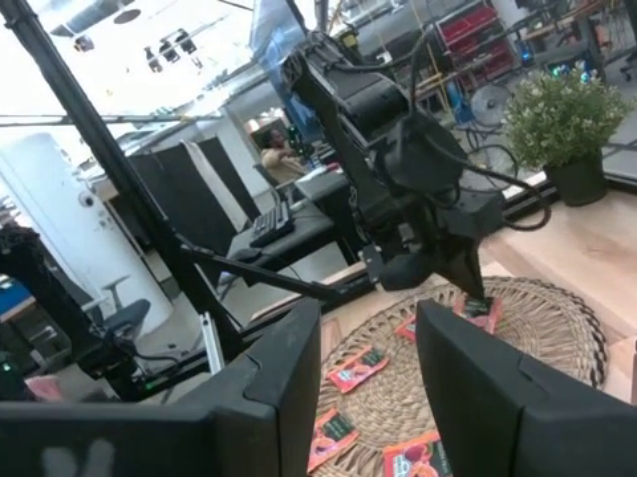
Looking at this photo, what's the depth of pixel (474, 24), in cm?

407.2 cm

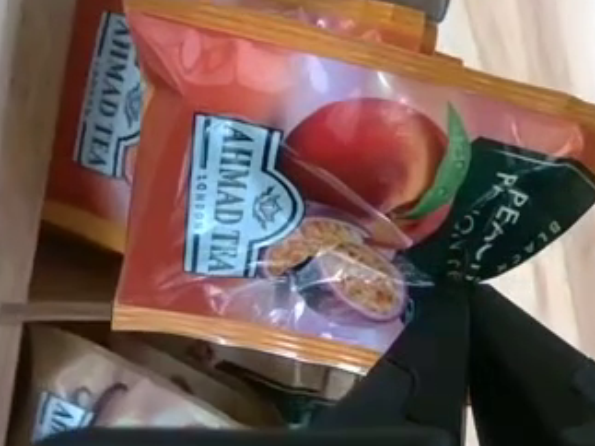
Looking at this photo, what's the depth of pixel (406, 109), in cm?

9.1 cm

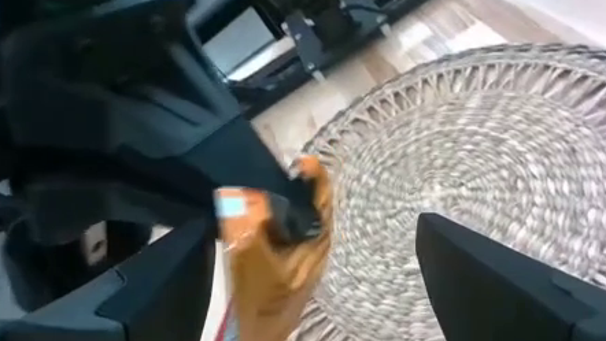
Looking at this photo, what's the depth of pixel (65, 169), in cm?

12.0 cm

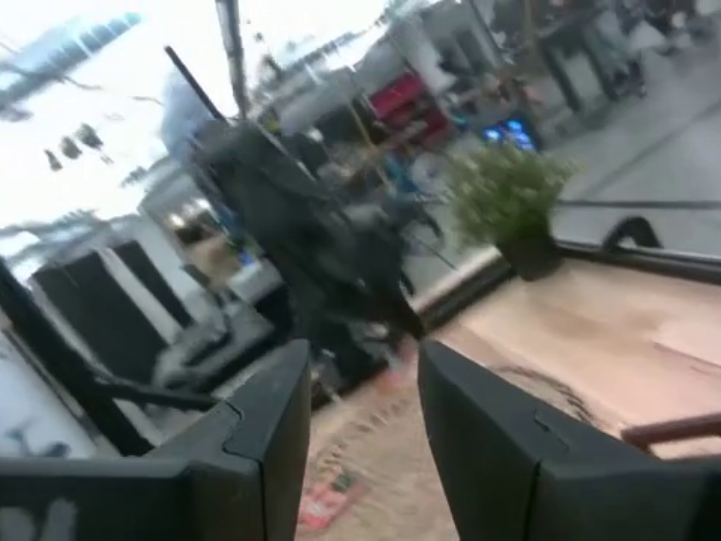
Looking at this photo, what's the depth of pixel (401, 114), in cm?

439.3 cm

